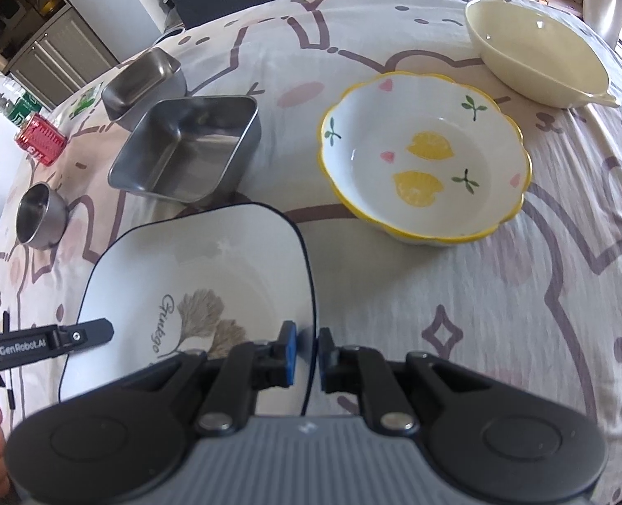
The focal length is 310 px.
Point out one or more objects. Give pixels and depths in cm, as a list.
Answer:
- lemon-patterned bowl (425, 159): 22.0 cm

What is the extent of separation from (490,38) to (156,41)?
6.857 ft

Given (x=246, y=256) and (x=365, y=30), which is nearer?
(x=246, y=256)

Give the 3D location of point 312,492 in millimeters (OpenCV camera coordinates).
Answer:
(0, 38, 38)

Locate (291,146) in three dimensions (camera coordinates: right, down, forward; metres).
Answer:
(-0.017, -0.094, 0.260)

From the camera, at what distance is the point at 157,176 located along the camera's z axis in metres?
0.28

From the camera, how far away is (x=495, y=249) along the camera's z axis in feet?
0.64

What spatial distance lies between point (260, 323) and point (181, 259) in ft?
0.24

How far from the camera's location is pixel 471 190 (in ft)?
0.67

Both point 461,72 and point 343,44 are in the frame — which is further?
point 343,44

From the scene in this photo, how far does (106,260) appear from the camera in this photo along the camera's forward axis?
19.6 centimetres

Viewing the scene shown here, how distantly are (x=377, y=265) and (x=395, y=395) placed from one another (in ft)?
0.49

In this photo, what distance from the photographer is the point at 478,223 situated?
0.618 feet

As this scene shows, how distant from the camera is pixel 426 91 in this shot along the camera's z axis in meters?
0.21

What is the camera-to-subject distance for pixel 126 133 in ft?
1.09

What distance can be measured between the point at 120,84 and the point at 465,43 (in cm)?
46.6

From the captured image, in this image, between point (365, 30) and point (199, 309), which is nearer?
point (199, 309)

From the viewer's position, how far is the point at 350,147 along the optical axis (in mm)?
228
